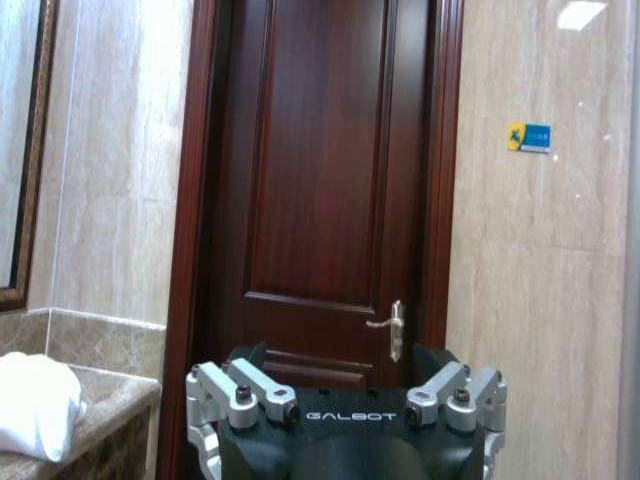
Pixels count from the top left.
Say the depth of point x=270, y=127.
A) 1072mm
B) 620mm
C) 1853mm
A) 1072mm
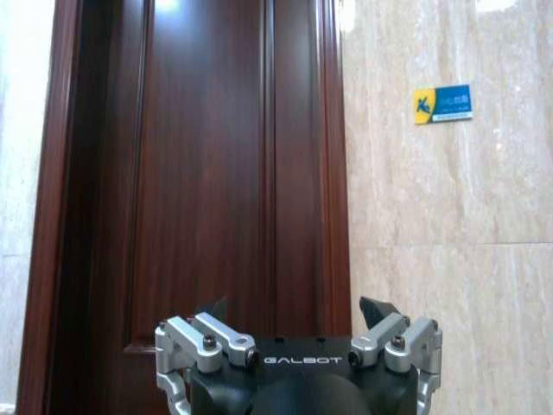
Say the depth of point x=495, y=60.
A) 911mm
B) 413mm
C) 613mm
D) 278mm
C) 613mm
